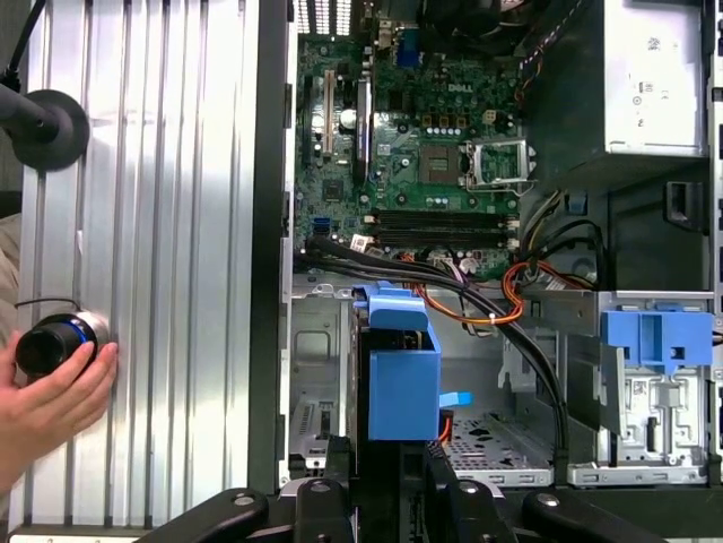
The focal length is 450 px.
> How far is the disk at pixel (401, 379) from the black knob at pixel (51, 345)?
41.5 centimeters
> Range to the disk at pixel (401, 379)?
12.1 centimeters
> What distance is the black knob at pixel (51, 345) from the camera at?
40.8 centimeters
